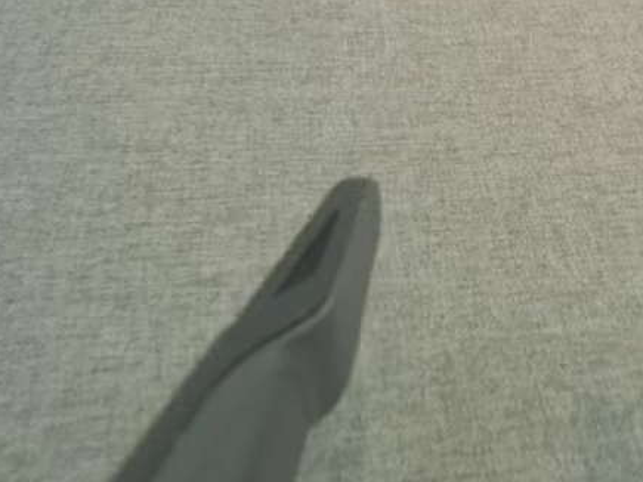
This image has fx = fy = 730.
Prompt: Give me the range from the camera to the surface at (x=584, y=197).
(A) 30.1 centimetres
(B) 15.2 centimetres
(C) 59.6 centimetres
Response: B

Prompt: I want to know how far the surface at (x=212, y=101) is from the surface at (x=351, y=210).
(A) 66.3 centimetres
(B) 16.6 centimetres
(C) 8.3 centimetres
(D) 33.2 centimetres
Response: C

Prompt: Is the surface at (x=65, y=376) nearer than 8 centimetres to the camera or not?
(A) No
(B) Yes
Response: A

